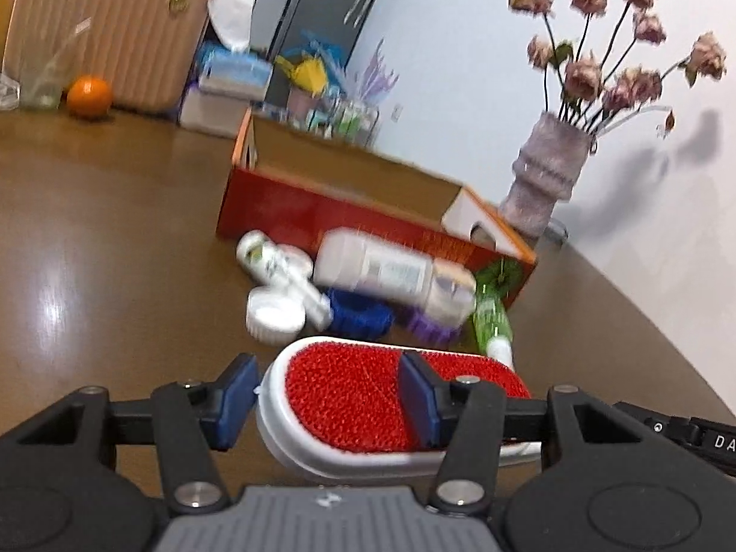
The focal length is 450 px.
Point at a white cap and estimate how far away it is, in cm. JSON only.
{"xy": [272, 314], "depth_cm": 29.7}
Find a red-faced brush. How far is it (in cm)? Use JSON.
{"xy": [382, 410], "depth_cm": 13.9}
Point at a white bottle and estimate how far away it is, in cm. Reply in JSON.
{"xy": [382, 266], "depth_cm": 34.5}
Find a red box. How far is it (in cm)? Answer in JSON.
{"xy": [333, 211], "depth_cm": 38.6}
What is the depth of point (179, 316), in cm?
28.3
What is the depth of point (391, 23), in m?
2.441
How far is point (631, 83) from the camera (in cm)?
60.4
